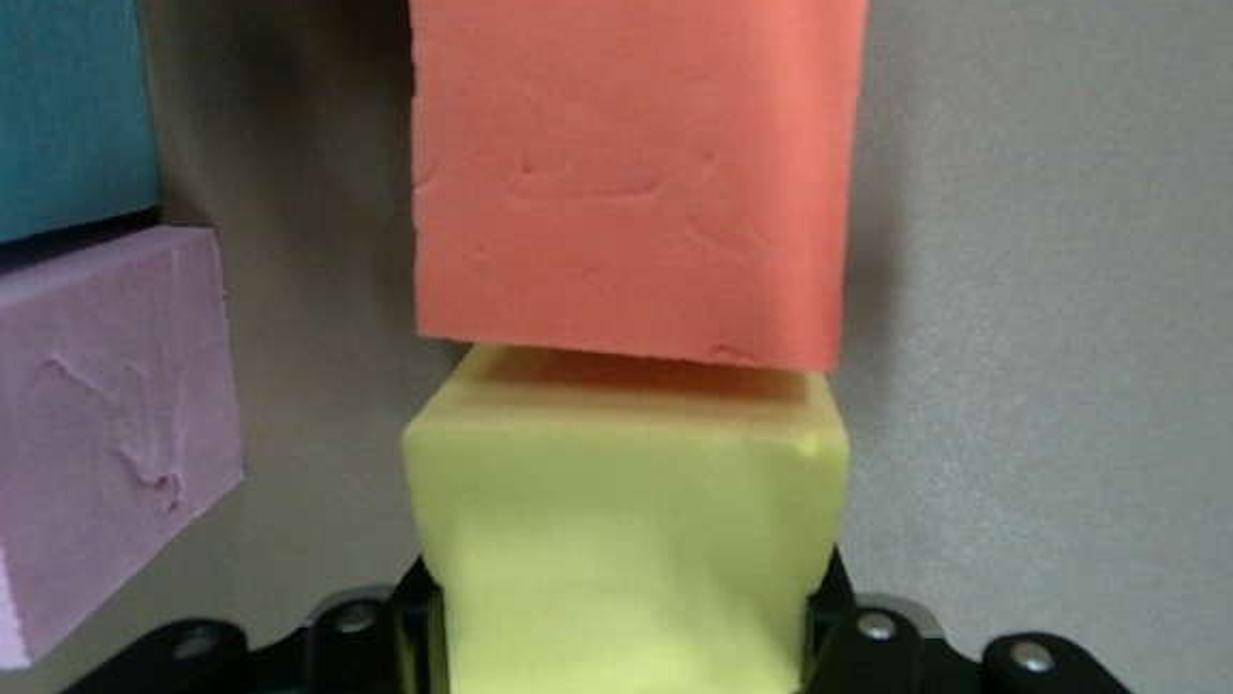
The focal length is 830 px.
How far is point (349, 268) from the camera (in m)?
0.18
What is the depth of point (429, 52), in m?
0.11
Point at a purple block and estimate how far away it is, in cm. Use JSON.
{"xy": [120, 438], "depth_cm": 15.3}
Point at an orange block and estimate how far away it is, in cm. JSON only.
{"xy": [638, 48], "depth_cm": 10.4}
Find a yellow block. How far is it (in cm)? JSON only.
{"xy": [630, 517], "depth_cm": 11.9}
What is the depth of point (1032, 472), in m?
0.17
